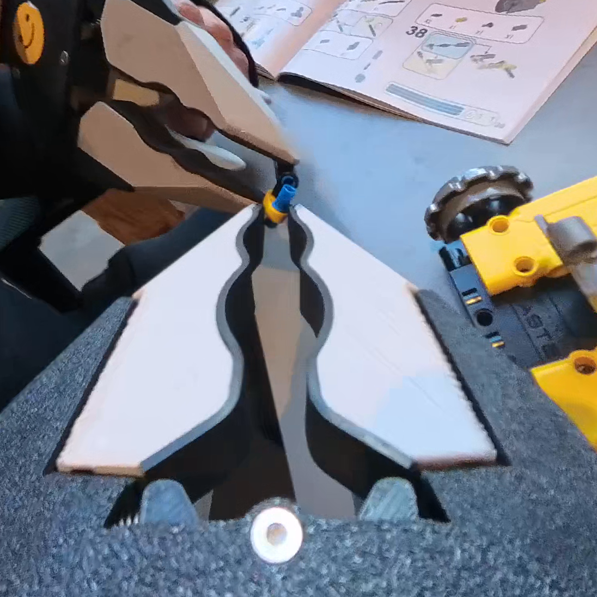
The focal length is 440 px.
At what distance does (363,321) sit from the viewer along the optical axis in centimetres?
9.1

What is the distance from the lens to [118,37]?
15.7cm

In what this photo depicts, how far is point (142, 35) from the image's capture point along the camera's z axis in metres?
0.150

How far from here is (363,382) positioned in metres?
0.078

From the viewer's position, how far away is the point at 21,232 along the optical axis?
43.0 cm

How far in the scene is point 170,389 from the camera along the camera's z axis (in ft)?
0.246

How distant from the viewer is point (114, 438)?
6.8 centimetres

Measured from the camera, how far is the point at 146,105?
0.200 metres
